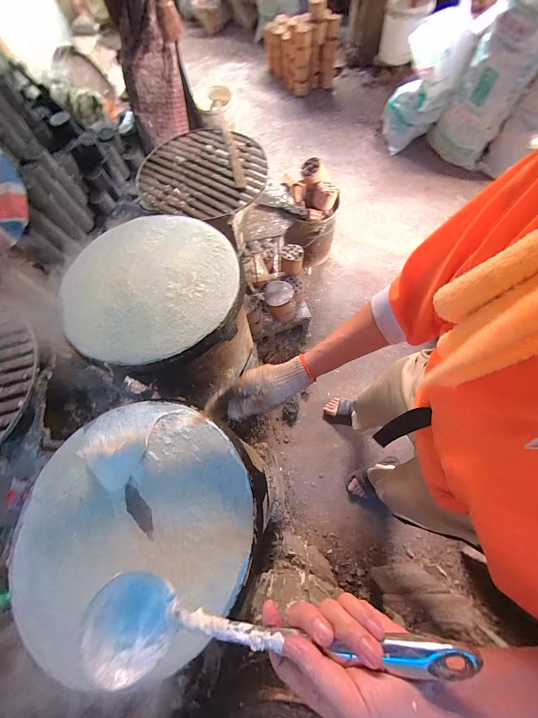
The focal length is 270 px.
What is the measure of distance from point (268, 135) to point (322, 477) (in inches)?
91.43

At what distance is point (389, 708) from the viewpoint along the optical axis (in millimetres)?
176

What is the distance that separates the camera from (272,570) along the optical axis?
780 mm

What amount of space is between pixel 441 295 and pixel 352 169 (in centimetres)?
198.9

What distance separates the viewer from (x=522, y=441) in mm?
208

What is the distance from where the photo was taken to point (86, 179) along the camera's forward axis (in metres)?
1.497

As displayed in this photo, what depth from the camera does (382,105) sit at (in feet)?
5.646

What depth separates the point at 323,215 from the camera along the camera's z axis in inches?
49.81

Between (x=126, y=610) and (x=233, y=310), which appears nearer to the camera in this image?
(x=126, y=610)

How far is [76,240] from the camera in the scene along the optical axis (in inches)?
57.24

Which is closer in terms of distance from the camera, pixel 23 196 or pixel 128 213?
pixel 23 196

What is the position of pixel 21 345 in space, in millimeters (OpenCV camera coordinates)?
(-496, -26, 549)

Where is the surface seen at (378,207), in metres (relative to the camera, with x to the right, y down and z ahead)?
(0.677, -0.931, 1.690)

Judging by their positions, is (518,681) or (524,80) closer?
(518,681)

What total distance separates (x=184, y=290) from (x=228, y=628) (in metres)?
0.505

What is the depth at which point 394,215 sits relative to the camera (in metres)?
1.636

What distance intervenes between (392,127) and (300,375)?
82.18 inches

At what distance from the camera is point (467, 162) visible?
162.3 centimetres

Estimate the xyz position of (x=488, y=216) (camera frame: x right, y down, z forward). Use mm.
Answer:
(186, -121, 232)

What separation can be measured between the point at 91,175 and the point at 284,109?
1453 millimetres

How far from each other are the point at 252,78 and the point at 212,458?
2774 mm

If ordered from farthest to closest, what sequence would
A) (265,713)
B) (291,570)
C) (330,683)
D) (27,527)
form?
(291,570) > (27,527) > (265,713) > (330,683)

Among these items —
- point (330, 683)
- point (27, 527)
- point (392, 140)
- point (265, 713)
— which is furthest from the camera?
point (392, 140)
